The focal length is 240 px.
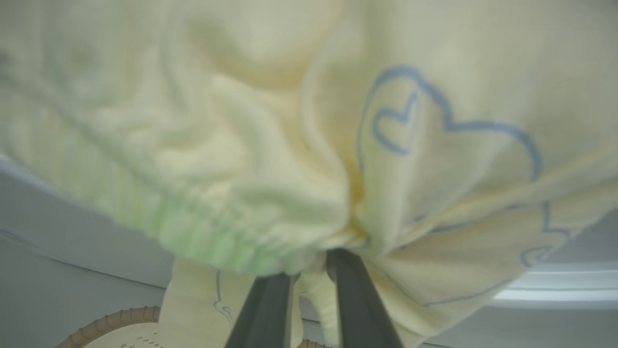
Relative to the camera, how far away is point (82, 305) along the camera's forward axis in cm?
25.3

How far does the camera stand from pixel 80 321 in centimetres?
24.3
